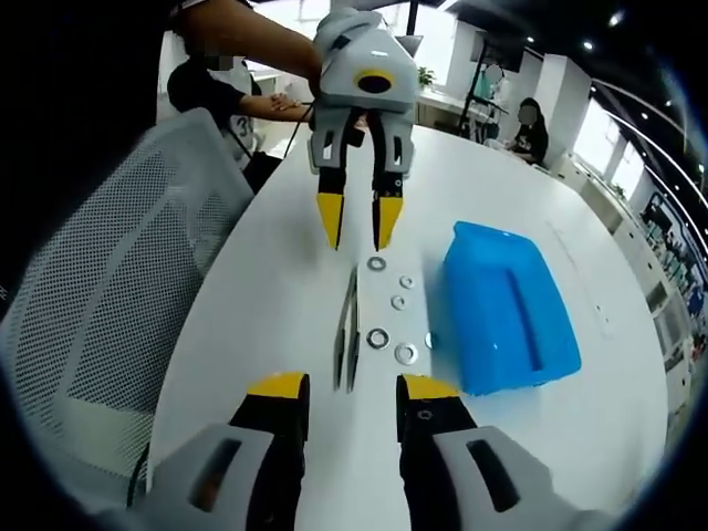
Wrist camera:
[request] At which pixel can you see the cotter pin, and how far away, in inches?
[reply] not in the image
